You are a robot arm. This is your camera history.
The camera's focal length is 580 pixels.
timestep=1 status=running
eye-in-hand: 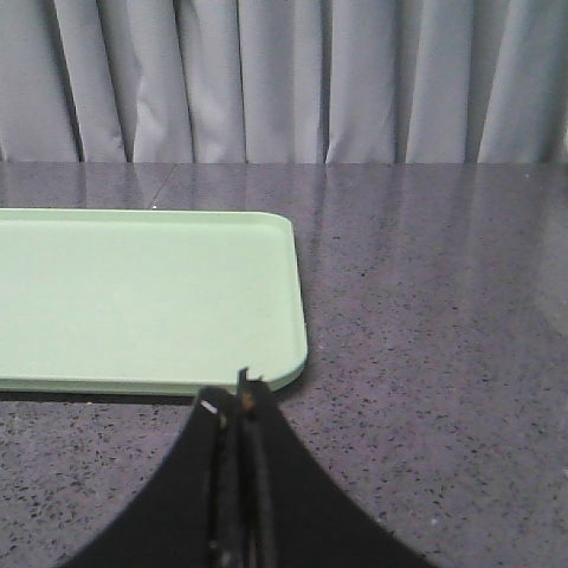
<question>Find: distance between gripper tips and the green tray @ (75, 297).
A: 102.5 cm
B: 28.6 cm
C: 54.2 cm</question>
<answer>B</answer>
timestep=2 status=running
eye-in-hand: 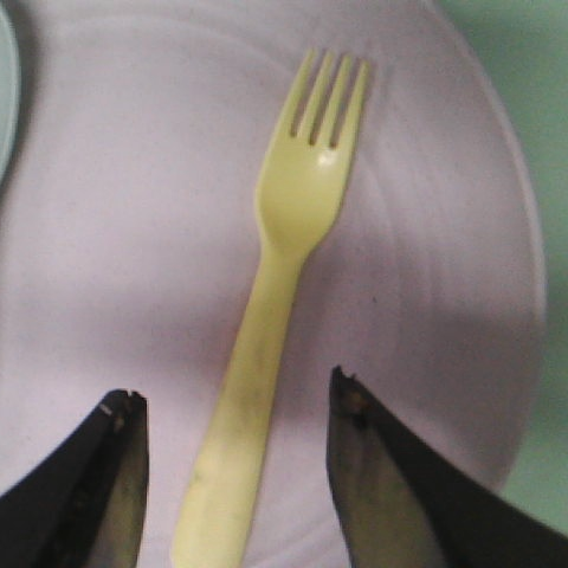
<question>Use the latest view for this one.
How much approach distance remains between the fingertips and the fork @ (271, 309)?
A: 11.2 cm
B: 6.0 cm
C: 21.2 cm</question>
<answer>B</answer>
